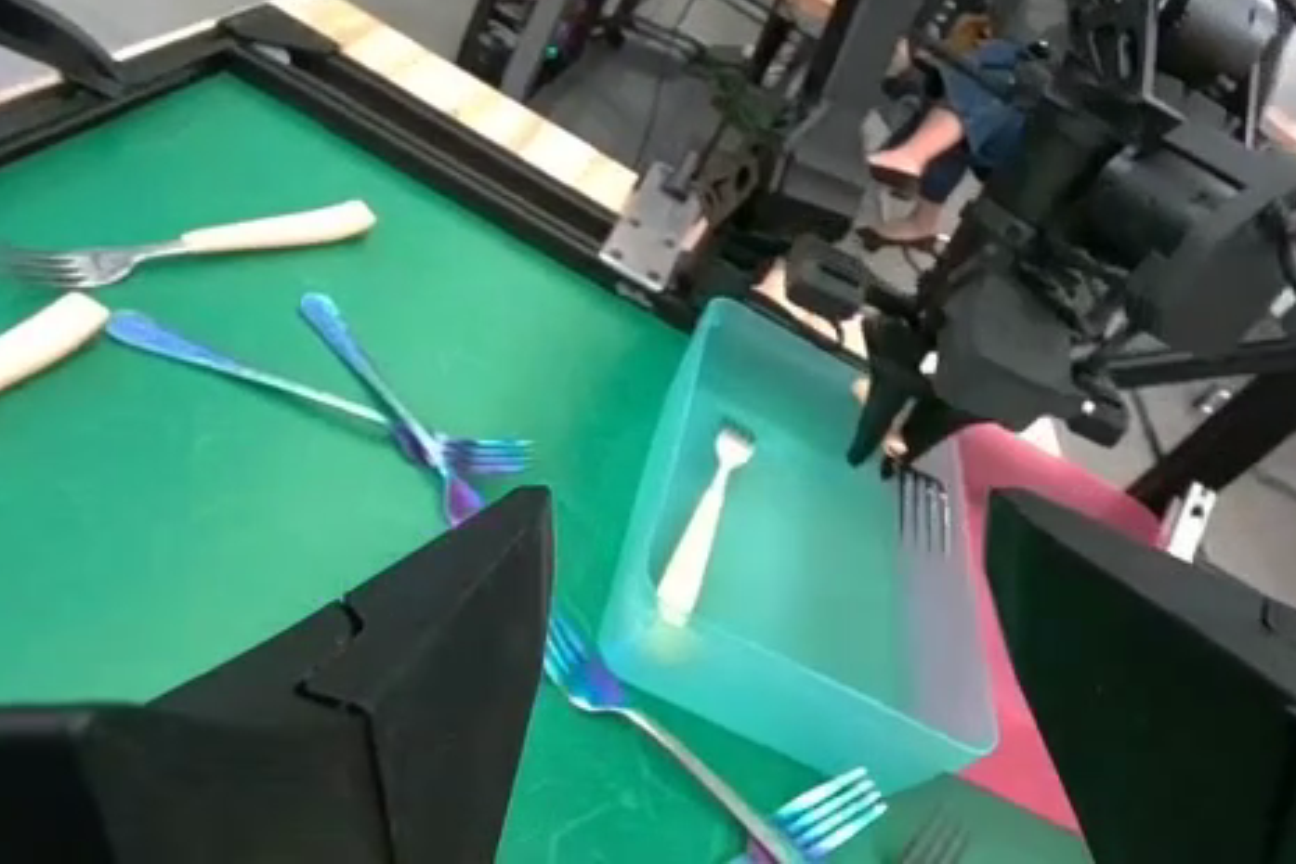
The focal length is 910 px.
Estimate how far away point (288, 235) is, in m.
0.499
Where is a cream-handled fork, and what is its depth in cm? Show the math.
Pixel: (96, 266)
Edges: (8, 273), (373, 223)
Size in the image = sqrt((373 - 8)^2 + (273 - 223)^2) = 368 px
Actual size ≈ 18.3 cm
Depth = focal length * actual size / size in the image = 910 * 18.3 / 368 = 45.3 cm
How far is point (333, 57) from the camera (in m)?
0.640
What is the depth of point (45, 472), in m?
0.348
